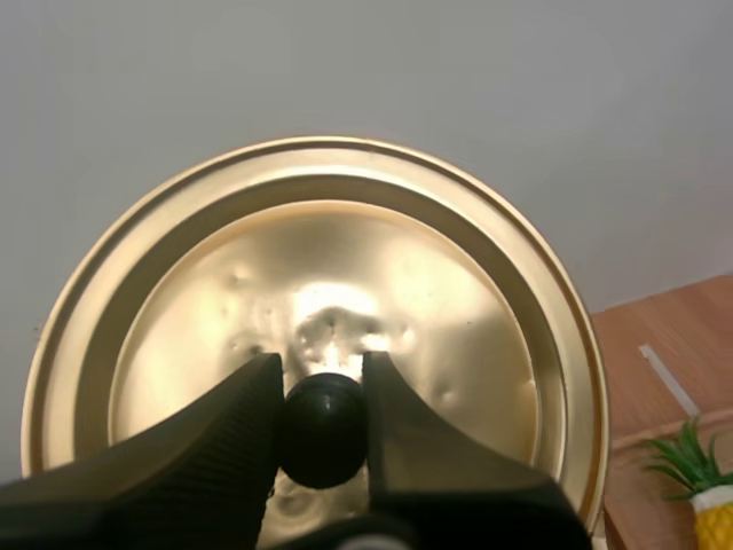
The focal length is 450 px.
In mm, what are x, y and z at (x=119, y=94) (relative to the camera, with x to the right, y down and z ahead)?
(-147, -103, 254)

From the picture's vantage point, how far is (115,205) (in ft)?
1.001

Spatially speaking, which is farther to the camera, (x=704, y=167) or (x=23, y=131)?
(x=704, y=167)

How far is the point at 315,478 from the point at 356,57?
0.240m

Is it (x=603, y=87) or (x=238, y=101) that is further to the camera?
(x=603, y=87)

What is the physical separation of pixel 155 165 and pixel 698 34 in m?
0.378

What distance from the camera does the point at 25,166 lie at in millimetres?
272

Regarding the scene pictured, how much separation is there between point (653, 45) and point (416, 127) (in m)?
0.171

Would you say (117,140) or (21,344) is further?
(21,344)

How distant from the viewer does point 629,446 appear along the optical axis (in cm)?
41.1

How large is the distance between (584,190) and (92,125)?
1.227ft

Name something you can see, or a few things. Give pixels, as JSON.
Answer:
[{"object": "lid", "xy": [310, 332]}]

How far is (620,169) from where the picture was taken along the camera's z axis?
14.86 inches

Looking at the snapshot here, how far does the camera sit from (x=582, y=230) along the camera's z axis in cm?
42.5

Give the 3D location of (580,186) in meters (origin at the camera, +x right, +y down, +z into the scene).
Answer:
(0.177, -0.075, 0.382)

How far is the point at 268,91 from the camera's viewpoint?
10.67 inches

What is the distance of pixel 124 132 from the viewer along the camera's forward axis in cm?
27.0

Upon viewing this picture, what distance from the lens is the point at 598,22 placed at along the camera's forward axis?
282 millimetres
